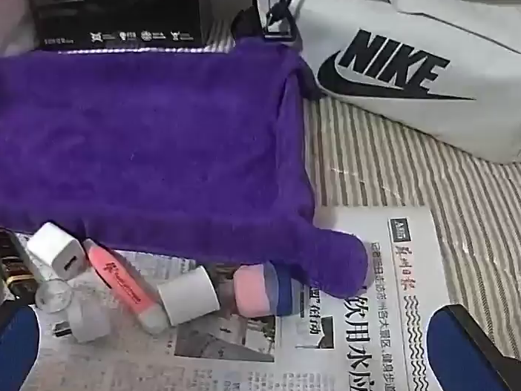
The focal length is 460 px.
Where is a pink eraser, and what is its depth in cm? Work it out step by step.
Pixel: (251, 297)
Edges: (245, 266), (255, 317)
Size in the image = √((255 - 245)² + (317 - 266)²) = 52 px
Real size ≈ 3.2 cm
Depth = focal length · real size / size in the image = 460 · 3.2 / 52 = 28.3 cm
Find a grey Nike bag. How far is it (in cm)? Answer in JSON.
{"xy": [440, 19], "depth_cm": 32.7}
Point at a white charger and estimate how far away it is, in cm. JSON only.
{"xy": [53, 247], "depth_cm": 28.7}
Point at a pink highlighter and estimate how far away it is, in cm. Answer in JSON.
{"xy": [135, 297], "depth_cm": 27.5}
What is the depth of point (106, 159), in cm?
37.6
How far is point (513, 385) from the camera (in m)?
0.069
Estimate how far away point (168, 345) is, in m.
0.263
